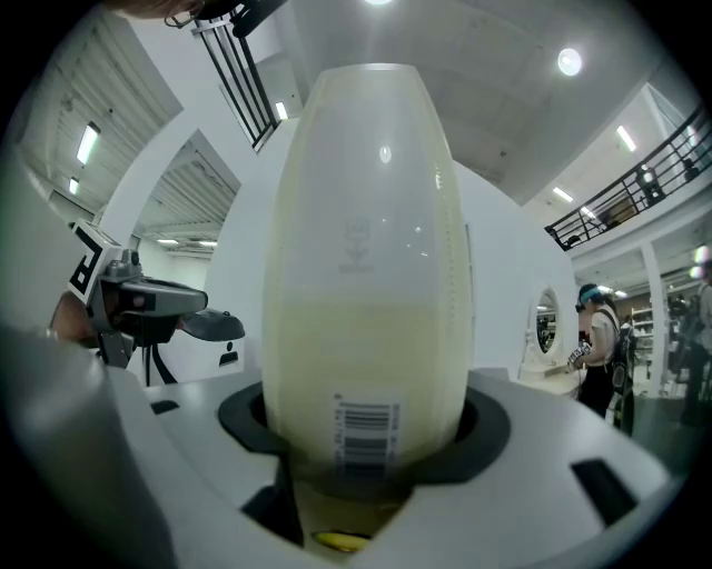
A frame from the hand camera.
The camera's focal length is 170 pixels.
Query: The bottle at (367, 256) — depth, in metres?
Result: 0.06 metres.
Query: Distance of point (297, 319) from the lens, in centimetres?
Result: 6 centimetres.
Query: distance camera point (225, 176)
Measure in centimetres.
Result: 127 centimetres.
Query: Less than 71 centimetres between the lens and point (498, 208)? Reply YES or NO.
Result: NO.
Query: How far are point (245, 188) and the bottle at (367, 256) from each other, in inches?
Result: 78 inches.
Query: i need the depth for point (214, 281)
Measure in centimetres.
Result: 114 centimetres.
